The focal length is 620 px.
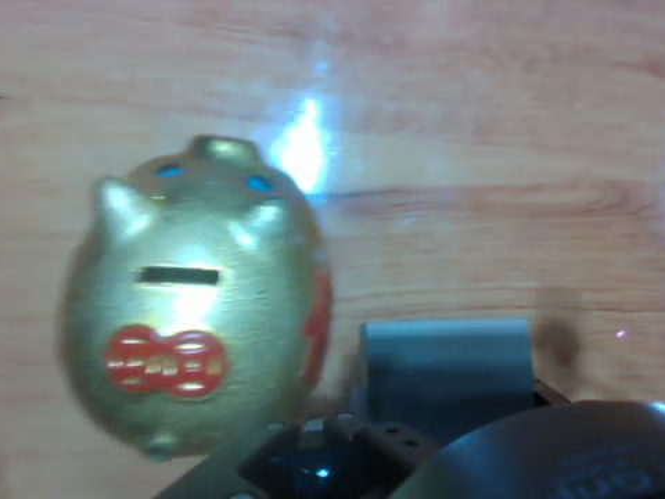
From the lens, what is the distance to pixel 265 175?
31.9cm

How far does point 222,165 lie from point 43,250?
0.15 metres

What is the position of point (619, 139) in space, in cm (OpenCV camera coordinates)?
(18.0, -6.9, 39.2)

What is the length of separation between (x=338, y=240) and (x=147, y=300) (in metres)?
0.15

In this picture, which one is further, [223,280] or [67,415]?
[67,415]

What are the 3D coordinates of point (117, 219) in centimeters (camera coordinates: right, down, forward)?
(-9.5, -1.3, 27.6)

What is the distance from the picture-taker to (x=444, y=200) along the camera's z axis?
0.39m

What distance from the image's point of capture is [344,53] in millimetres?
389

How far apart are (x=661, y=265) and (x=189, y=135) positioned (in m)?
0.30

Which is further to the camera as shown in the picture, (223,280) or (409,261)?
(409,261)

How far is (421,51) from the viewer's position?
0.39m

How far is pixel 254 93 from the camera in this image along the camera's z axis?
388 millimetres

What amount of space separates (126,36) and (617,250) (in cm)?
33.1

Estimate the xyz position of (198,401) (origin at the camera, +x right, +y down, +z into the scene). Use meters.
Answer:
(-0.058, 0.065, 0.270)

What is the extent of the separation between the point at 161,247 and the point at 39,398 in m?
0.18

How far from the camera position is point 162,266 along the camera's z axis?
270mm

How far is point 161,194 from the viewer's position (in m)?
0.28

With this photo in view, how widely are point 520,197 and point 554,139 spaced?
4.2cm

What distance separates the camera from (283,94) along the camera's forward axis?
388 millimetres

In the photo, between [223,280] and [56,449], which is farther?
[56,449]

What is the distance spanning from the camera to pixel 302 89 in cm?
38.9
